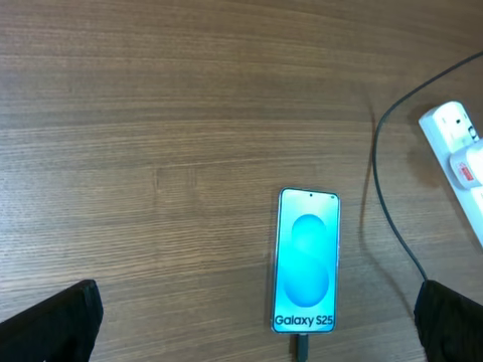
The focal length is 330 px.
Relative to the photo, should the phone located at (305, 291) be pushed down or up so it arrives at the socket located at (446, 124)?
=> Up.
Is the phone located at (305, 291) small enough across to fit between gripper fingers set to 10cm? Reply YES or NO.
=> YES.
Left or right: which way does the phone located at (305, 291) travel to reach the socket located at (446, 124) in this shot?
=> Right.
